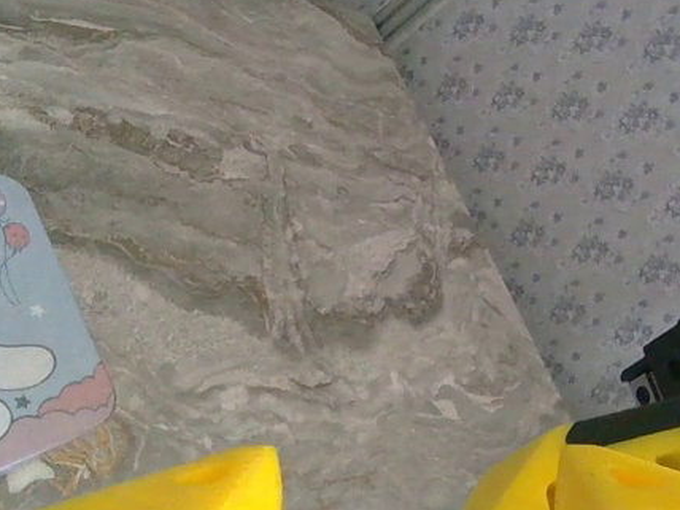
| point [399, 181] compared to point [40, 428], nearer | point [40, 428] |
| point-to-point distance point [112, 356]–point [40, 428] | 5 inches |
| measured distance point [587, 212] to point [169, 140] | 20 inches |
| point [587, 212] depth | 30 inches |
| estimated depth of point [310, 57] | 27 inches |
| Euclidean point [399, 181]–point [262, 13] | 9 inches |
